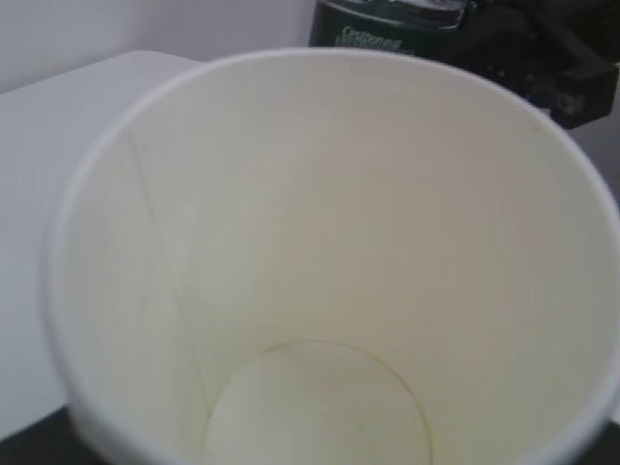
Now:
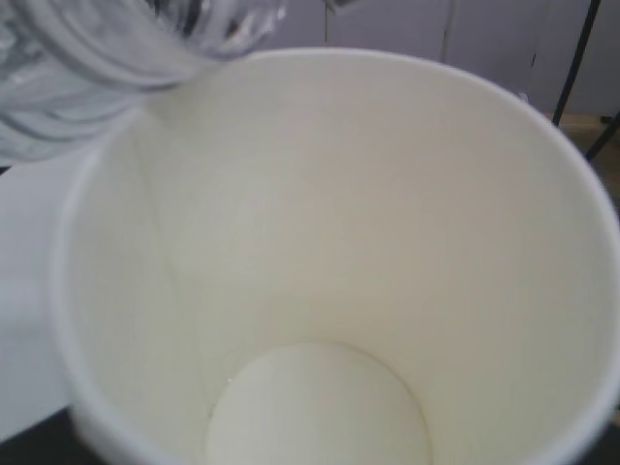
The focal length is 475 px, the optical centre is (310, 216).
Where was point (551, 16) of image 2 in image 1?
out of view
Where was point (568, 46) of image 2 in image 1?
out of view
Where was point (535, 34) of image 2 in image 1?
out of view
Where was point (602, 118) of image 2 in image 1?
out of view
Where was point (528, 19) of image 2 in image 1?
out of view
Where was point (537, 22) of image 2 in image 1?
out of view
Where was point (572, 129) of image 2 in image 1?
out of view
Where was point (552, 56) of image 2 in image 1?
out of view
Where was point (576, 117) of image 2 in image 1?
out of view
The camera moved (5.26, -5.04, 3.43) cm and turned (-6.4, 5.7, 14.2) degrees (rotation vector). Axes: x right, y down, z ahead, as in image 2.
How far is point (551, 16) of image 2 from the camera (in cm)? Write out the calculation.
Match in image 1: out of view, so can't triangulate
Depth: about 166.4 cm
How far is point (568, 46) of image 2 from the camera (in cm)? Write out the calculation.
Match in image 1: out of view, so can't triangulate
Depth: about 172.2 cm
